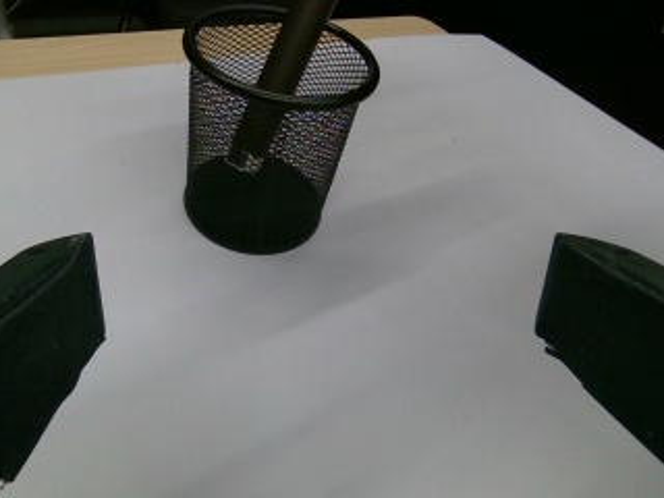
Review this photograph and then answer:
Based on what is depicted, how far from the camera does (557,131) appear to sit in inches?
17.47

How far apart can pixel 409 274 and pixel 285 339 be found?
0.09 metres

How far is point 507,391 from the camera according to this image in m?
0.23

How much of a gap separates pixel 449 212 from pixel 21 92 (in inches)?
11.99

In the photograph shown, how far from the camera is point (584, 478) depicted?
0.700ft

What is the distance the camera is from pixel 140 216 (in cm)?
24.4

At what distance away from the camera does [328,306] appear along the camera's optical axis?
0.24 m

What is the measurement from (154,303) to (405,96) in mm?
303

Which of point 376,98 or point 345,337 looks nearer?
point 345,337

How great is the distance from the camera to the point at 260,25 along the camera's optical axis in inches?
9.07

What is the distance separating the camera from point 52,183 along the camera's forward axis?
24.3 centimetres

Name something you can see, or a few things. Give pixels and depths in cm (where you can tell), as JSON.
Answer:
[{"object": "knife", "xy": [283, 79], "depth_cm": 18.3}, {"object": "mesh cup", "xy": [279, 146]}]

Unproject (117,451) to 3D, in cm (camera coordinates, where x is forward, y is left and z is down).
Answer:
(16.5, 8.3, 7.8)

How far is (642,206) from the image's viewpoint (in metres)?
0.39

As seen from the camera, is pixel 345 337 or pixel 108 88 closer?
pixel 345 337

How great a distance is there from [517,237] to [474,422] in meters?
0.15

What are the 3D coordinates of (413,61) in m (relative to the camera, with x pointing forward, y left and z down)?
(0.469, -0.082, -0.192)

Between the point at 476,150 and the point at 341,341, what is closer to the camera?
the point at 341,341
